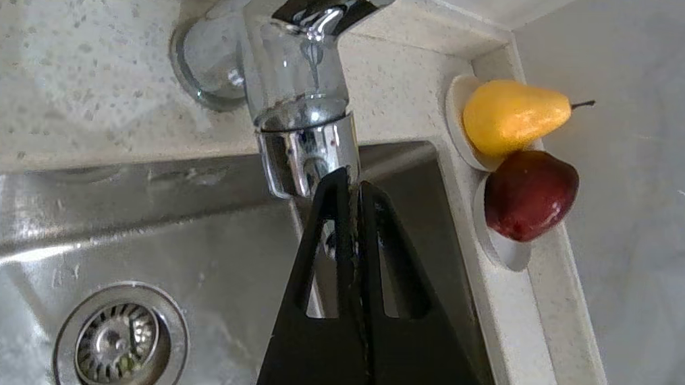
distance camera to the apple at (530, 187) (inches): 15.7
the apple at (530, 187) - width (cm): 7.5
